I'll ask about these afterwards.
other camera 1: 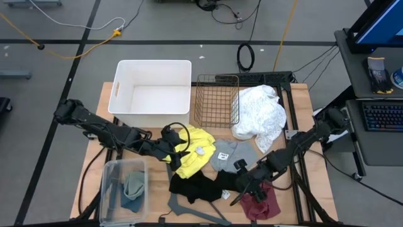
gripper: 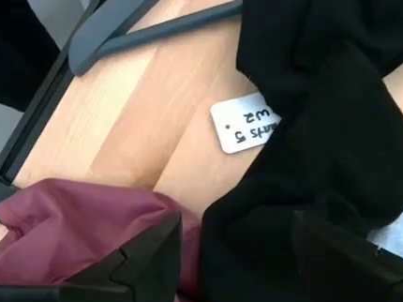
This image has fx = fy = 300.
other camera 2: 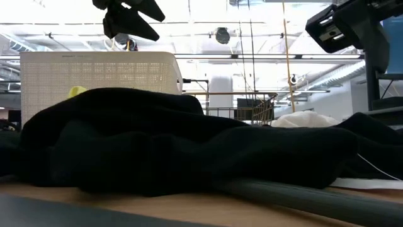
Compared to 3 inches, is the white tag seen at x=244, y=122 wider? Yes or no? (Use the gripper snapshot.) No.
